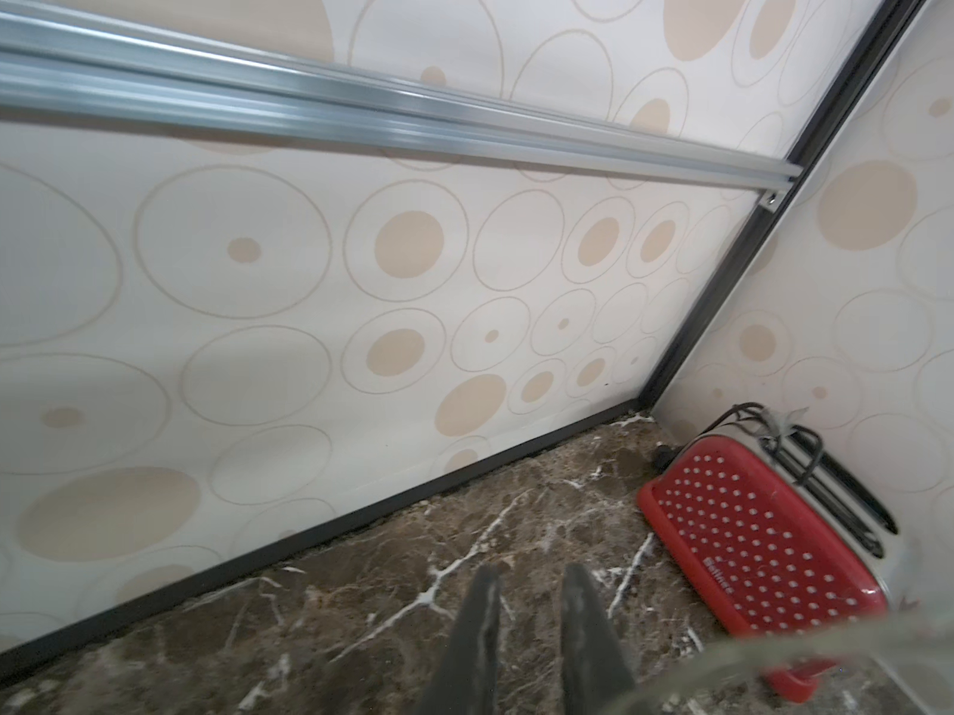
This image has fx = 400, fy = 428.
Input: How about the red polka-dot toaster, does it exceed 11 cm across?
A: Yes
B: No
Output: A
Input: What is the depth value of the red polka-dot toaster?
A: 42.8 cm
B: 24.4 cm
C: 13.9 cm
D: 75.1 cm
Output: A
